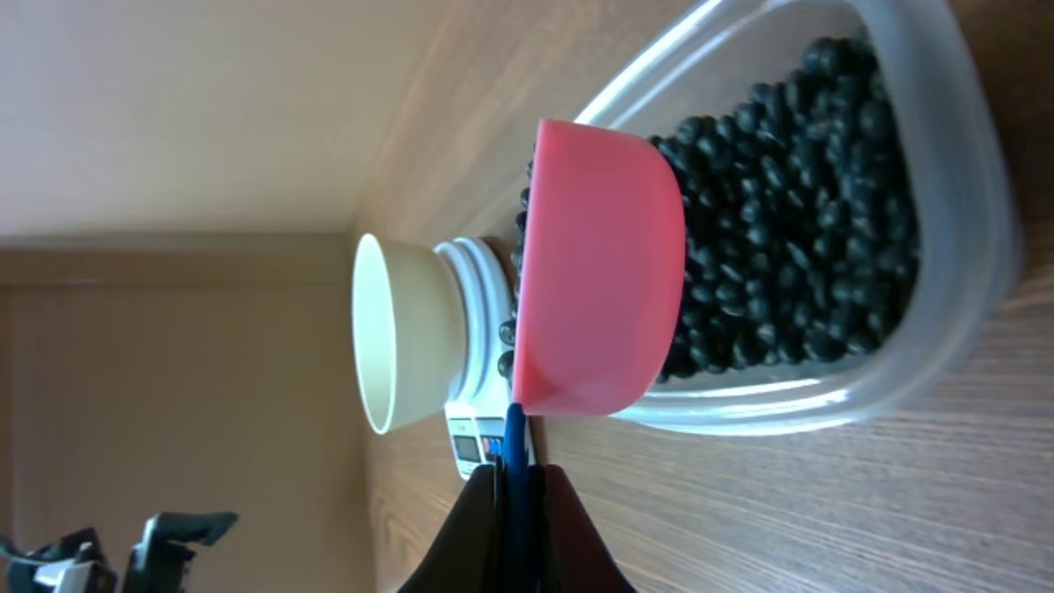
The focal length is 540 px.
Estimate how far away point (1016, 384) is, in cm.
14.9
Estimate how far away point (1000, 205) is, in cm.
9.8
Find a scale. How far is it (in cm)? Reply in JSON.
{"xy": [481, 392], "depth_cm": 44.4}
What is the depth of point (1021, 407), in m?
0.148
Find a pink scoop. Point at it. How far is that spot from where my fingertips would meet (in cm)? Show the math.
Where the fingertips would meet: at (520, 491), depth ≈ 9.5 cm
Pink scoop: at (601, 280), depth ≈ 10.9 cm
Forward = object depth - fingertip depth = 10.9 - 9.5 = 1.4 cm
Right of the fingertips ≈ 1.7 cm
Down from the fingertips ≈ -3.8 cm
Total distance = sqrt(forward^2 + right^2 + down^2) = sqrt(1.4^2 + 1.7^2 + (-3.8)^2) = 4.4 cm
